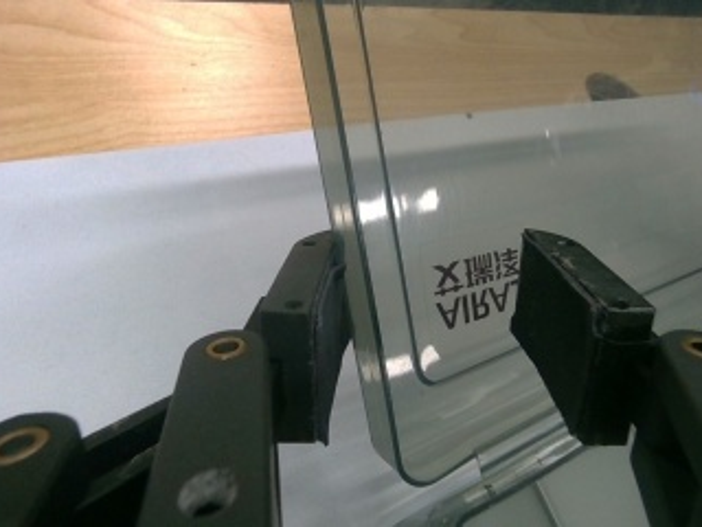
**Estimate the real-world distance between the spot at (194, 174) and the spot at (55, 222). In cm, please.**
4.0 centimetres

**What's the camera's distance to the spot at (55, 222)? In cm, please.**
13.6 centimetres

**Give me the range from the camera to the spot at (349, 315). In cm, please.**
10.5 centimetres

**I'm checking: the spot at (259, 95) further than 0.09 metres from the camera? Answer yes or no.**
yes

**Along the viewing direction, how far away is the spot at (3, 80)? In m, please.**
0.178 metres

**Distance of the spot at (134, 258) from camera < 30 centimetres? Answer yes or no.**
yes

